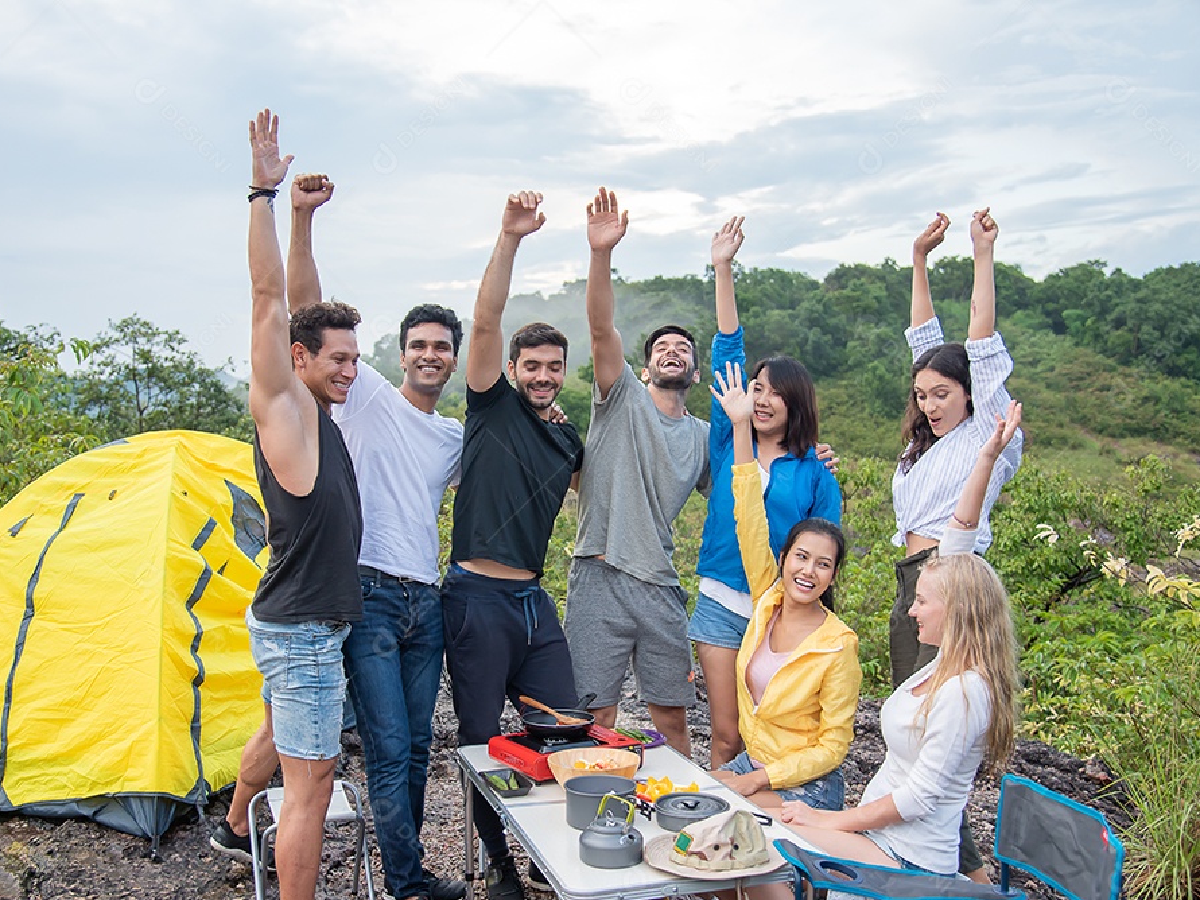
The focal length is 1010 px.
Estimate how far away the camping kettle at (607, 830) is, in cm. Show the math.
Edge pixels: (611, 792), (611, 869)
True span ≈ 17.5 cm
Span in pixels = 869 - 792 = 77 px
Depth = focal length × true span / span in pixels = 1010 × 17.5 / 77 = 229.5 cm
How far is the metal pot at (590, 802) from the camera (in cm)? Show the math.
Edge pixels: (564, 790), (635, 790)
True span ≈ 17.6 cm
Span in pixels = 635 - 564 = 71 px
Depth = focal length × true span / span in pixels = 1010 × 17.6 / 71 = 250.4 cm
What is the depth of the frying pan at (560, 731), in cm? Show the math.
Edge pixels: (521, 722), (588, 732)
True span ≈ 19.8 cm
Span in pixels = √((588 - 521)² + (732 - 722)²) = 68 px
Depth = focal length × true span / span in pixels = 1010 × 19.8 / 68 = 294.1 cm
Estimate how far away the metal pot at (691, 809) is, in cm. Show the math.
Edge pixels: (658, 825), (721, 798)
True span ≈ 17.0 cm
Span in pixels = √((721 - 658)² + (825 - 798)²) = 69 px
Depth = focal length × true span / span in pixels = 1010 × 17.0 / 69 = 248.8 cm
